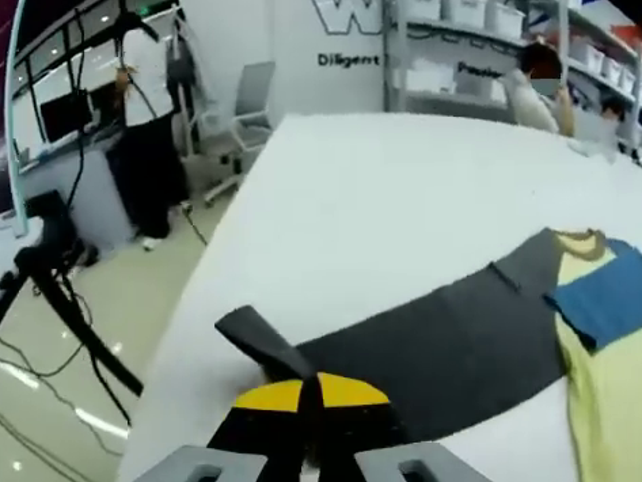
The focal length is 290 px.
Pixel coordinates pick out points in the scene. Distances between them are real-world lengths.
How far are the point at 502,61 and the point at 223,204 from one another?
288.4 centimetres

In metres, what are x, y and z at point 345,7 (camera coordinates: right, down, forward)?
(0.231, -1.938, 1.809)

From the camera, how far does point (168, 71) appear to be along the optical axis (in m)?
1.691

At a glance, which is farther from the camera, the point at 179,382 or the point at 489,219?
the point at 489,219

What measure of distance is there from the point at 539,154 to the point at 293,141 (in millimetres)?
675

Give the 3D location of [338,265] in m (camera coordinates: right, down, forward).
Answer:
(0.018, 0.025, 0.294)

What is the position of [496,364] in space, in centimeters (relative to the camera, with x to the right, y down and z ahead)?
(14.2, 9.7, 18.4)

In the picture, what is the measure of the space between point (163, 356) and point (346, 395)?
0.636 ft

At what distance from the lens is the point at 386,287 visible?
0.266 metres

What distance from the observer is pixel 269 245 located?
0.330 metres

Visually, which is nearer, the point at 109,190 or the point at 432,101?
the point at 109,190

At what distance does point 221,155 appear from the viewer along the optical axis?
1.740 m

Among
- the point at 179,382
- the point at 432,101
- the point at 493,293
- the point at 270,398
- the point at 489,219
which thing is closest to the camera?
the point at 270,398

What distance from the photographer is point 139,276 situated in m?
1.486

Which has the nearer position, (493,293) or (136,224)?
(493,293)

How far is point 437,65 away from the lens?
1.814 meters

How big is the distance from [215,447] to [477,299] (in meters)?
0.254

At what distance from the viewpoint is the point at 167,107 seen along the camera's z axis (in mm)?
1484

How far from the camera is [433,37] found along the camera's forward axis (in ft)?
6.297

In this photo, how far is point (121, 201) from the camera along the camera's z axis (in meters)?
1.433

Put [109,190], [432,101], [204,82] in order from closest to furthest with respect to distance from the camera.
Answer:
1. [109,190]
2. [204,82]
3. [432,101]

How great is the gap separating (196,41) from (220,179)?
1.179 metres

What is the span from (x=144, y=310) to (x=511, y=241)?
1556 millimetres
